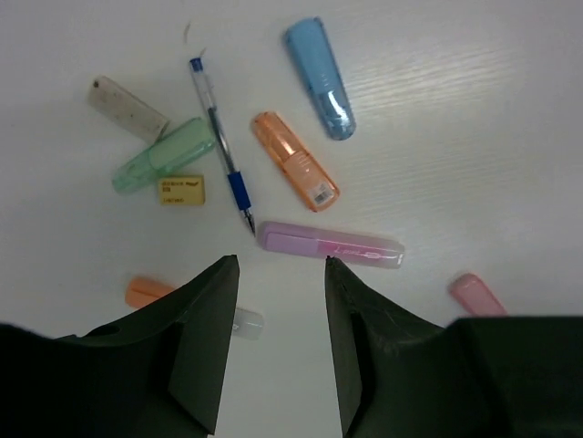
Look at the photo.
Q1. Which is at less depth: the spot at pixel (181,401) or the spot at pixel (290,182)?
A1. The spot at pixel (181,401).

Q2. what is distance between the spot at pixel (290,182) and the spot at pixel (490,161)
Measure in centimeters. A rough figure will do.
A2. 16 cm.

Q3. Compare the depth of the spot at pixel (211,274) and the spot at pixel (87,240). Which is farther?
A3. The spot at pixel (87,240).

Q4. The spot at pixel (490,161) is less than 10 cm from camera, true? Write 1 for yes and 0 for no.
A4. 0

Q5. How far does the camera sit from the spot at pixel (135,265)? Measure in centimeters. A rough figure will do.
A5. 29 cm.

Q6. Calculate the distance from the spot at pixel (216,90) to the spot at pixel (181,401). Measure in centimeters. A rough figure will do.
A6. 22 cm.

